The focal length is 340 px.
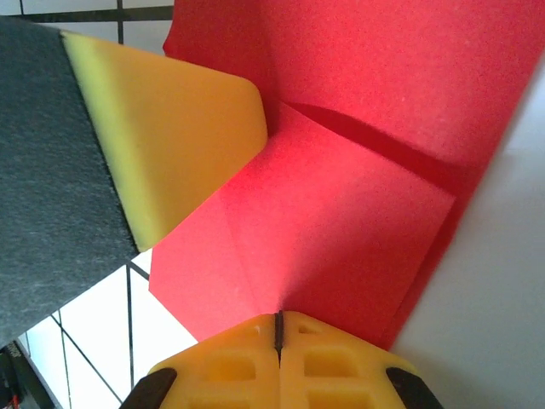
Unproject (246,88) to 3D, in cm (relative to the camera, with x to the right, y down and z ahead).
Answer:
(-0.6, -2.6, 7.3)

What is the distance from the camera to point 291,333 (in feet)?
0.253

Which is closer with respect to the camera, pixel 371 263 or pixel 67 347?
pixel 371 263

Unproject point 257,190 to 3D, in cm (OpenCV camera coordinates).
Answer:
(-0.4, -0.5, 9.4)

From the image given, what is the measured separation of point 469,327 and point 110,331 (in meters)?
0.182

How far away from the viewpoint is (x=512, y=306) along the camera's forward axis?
0.060m

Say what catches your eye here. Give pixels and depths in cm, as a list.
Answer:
- paper (341, 221): 7.9 cm

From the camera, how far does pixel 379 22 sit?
2.55 inches

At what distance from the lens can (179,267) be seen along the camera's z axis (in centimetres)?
12.7

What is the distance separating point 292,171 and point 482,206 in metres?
0.042

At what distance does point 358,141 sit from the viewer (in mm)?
72

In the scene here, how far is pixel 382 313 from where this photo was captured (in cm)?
7.7

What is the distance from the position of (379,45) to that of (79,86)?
0.054 meters

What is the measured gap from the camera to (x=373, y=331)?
0.259 feet

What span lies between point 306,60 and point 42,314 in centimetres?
7.3

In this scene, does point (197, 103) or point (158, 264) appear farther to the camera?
point (158, 264)

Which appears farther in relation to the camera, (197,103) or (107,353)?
(107,353)

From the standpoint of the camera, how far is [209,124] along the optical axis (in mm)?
65
